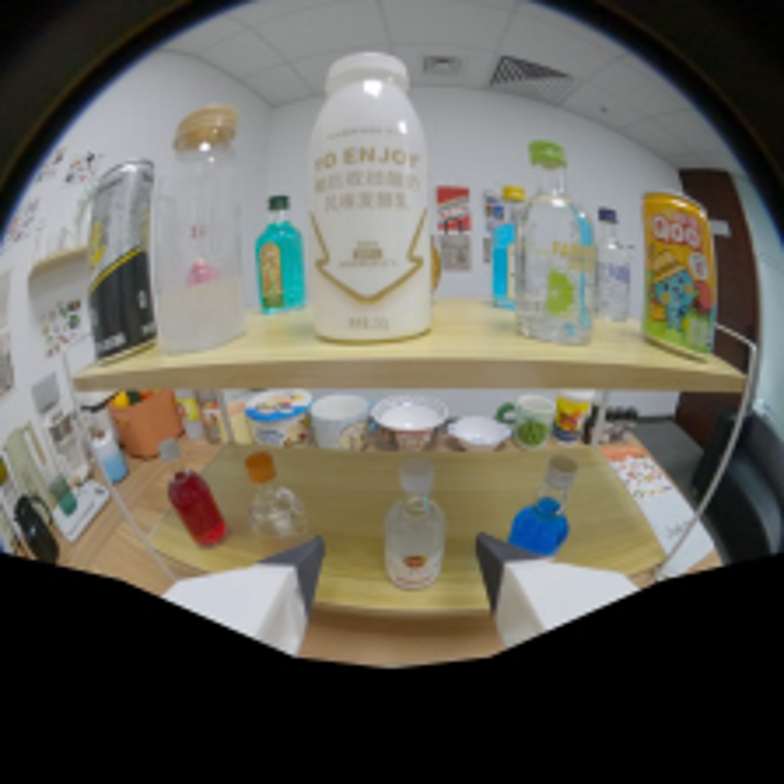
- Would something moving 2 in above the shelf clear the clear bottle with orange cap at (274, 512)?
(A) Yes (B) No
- (B) No
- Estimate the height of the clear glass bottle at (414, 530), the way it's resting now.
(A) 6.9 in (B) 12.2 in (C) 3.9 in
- (C) 3.9 in
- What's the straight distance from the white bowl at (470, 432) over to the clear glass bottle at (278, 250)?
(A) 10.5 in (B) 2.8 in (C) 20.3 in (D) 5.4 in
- (C) 20.3 in
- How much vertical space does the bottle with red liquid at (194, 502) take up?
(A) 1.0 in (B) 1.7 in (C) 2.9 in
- (C) 2.9 in
